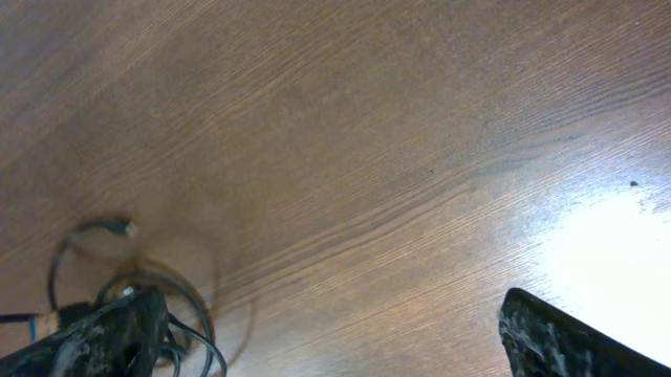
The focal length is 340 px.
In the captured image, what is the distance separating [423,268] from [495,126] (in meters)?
0.150

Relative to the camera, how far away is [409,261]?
337 millimetres

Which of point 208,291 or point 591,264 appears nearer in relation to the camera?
point 591,264

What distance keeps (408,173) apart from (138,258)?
1.031 ft

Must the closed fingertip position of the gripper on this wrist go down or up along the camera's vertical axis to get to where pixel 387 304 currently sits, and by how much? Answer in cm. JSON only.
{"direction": "down", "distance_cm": 8.5}

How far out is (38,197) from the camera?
394 millimetres

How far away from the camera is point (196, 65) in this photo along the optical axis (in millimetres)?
338

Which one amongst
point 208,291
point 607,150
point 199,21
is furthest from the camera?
point 208,291

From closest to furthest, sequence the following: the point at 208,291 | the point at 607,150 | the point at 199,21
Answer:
the point at 607,150 → the point at 199,21 → the point at 208,291

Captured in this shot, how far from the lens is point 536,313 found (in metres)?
0.080

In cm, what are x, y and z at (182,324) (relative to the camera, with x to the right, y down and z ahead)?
(-17.3, 15.9, 39.1)

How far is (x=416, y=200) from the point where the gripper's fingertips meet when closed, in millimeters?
246

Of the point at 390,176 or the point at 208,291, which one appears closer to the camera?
the point at 390,176

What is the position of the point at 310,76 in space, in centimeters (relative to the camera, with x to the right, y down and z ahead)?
(-2.1, -10.5, 32.3)

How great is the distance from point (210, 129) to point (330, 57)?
0.464ft

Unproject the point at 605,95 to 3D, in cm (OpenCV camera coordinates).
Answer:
(23.2, -7.8, 28.7)

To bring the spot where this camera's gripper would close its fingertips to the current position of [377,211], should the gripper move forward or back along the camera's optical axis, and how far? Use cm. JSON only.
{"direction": "forward", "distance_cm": 23.9}

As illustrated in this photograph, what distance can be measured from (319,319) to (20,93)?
41.4cm

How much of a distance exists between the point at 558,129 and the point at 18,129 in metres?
0.562

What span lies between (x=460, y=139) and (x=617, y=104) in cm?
13.0

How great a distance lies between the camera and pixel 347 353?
36.5 cm

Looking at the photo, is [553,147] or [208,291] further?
[208,291]

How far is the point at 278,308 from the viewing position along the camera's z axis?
0.368m

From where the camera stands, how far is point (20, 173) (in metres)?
0.392

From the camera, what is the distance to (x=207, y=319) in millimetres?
385

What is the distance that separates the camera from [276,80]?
32.8 centimetres

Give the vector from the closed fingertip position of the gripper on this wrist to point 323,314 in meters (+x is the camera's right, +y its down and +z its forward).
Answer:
(-0.010, 0.101, 0.267)
